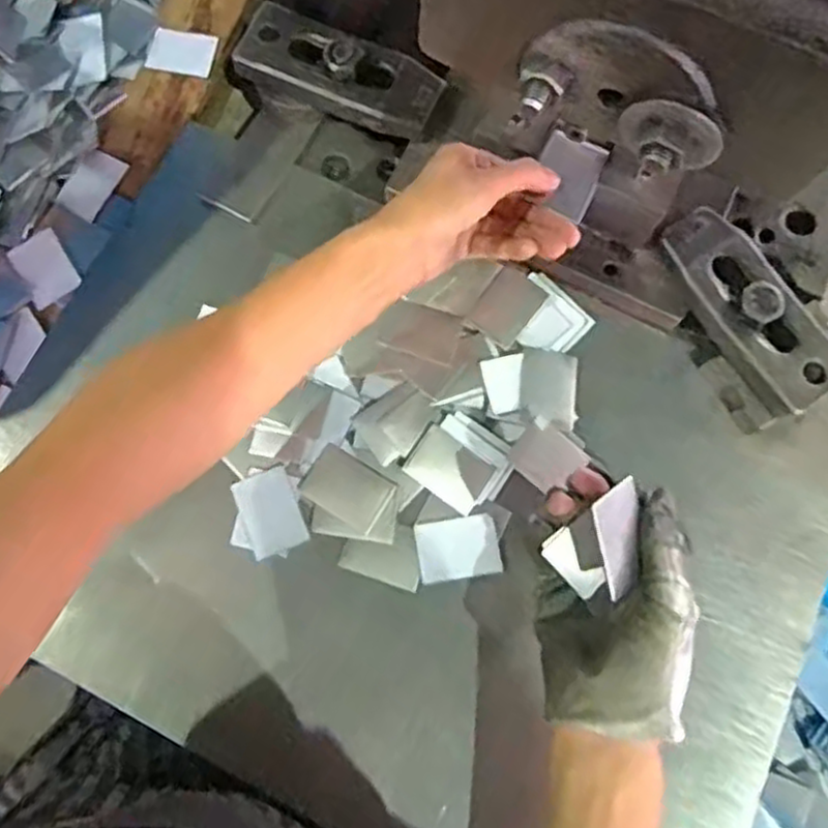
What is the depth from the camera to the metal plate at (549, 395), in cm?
47.2
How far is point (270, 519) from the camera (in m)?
0.45
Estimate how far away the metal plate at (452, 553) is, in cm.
44.9
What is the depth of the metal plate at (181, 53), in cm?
55.1
